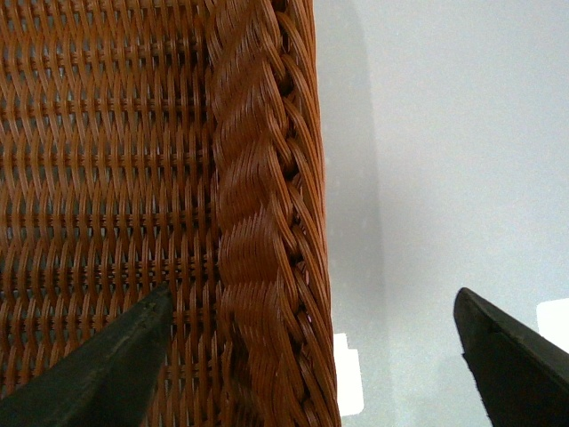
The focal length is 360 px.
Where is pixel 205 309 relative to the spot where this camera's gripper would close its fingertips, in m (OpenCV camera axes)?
(-0.041, 0.016, 0.048)

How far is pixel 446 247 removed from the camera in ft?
0.57

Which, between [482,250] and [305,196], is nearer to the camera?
[305,196]

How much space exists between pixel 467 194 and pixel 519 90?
63 millimetres

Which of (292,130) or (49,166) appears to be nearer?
(292,130)

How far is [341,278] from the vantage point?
16.8 cm

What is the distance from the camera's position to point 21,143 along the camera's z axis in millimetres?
151

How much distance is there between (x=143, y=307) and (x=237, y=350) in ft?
0.21

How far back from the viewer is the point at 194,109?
0.523 ft

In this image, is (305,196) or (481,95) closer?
(305,196)

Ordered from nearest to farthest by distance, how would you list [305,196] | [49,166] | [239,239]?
[305,196] < [239,239] < [49,166]

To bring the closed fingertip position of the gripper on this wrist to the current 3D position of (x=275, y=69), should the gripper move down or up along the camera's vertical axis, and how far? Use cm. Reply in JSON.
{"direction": "up", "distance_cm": 6.4}

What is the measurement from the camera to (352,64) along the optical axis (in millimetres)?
176

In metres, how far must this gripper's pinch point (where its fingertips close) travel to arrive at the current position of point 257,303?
0.02

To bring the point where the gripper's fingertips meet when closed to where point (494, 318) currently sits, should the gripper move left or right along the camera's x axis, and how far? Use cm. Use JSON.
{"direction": "right", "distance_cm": 4.2}

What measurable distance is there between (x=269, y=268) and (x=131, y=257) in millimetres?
80

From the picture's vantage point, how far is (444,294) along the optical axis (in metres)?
0.17

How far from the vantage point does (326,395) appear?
0.09 meters

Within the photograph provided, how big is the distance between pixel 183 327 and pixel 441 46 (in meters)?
0.18

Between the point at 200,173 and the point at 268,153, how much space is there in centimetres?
6.8

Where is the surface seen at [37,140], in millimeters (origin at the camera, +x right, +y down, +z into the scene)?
(-107, -33, 152)

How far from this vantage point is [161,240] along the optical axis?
0.497 feet

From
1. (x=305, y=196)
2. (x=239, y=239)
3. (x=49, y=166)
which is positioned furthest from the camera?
(x=49, y=166)

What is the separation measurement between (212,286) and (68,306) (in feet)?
0.20

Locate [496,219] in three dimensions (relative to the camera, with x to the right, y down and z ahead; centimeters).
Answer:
(10.7, 0.1, 17.7)

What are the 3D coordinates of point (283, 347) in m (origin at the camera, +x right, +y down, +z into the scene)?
(0.000, 0.034, 0.092)

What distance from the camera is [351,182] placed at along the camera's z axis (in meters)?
0.17
